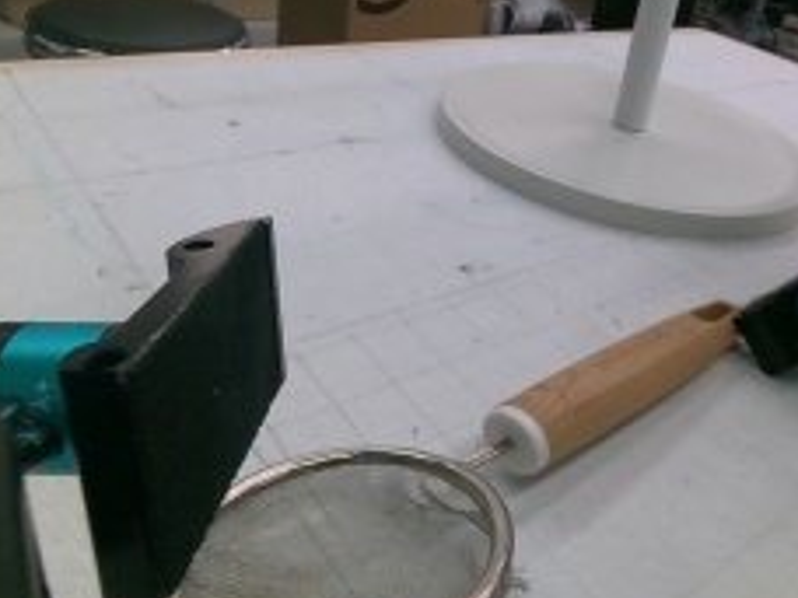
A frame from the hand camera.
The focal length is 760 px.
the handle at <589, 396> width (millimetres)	20
